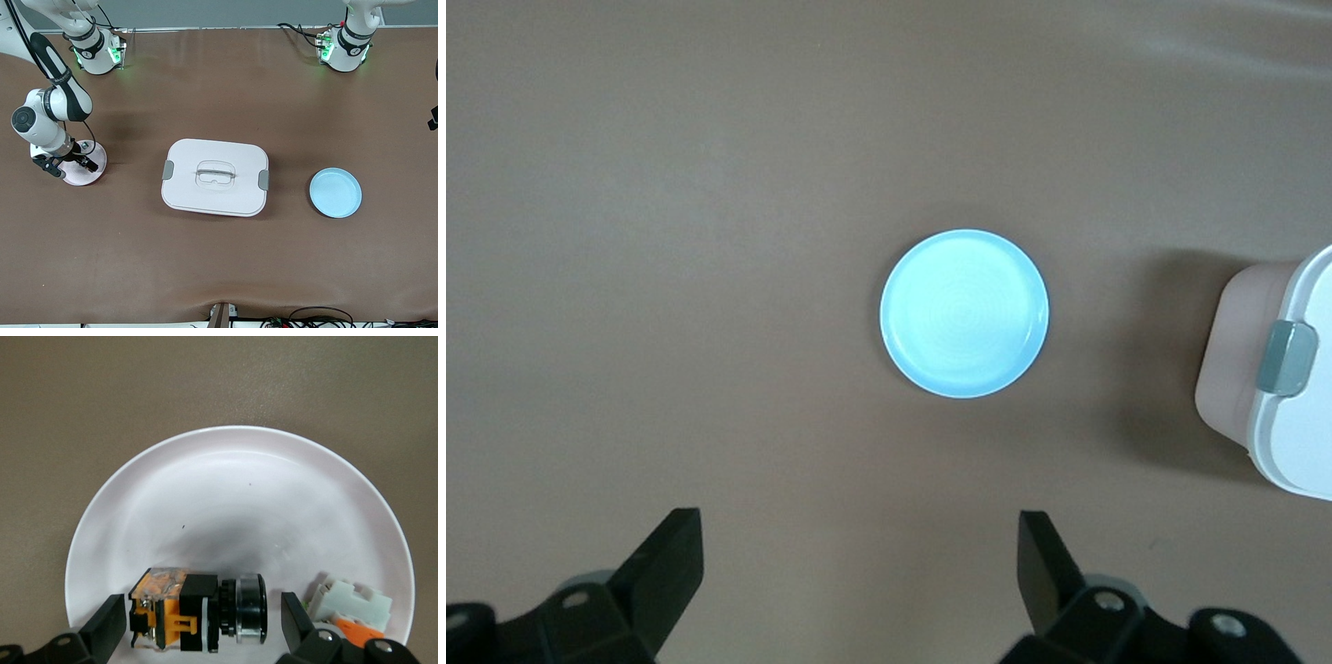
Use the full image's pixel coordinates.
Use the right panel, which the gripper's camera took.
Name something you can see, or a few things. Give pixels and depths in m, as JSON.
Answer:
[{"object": "box", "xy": [1277, 375], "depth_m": 0.466}]

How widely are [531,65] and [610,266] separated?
8.61 inches

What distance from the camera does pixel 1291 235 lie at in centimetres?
60.7

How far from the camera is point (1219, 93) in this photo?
0.584 m

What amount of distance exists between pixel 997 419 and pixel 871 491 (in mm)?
169

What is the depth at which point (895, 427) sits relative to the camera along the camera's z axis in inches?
24.39

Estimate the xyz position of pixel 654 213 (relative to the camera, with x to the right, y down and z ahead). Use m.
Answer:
(-0.260, -0.135, 0.580)

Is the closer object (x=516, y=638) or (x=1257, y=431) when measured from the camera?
(x=516, y=638)

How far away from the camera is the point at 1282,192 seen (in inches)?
23.65

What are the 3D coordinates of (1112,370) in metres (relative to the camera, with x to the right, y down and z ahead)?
(0.254, 0.037, 0.620)

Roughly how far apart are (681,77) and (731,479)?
44.5 cm

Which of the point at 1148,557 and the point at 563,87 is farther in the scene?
the point at 1148,557

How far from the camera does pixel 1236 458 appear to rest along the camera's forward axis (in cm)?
63.9

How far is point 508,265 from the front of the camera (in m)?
0.581

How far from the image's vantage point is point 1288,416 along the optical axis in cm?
47.1

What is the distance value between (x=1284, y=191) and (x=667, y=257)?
0.694m

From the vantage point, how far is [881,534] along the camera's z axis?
63.5 cm

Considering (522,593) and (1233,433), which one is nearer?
(1233,433)
